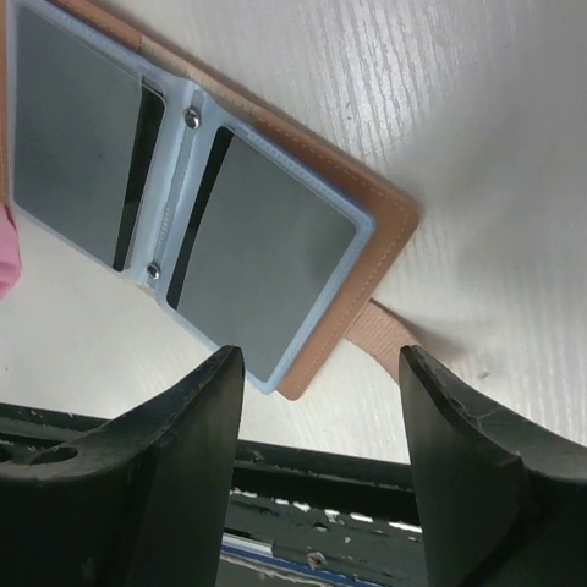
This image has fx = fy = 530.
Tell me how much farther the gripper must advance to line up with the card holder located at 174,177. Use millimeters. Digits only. 60
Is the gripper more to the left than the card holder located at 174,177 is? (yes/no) no
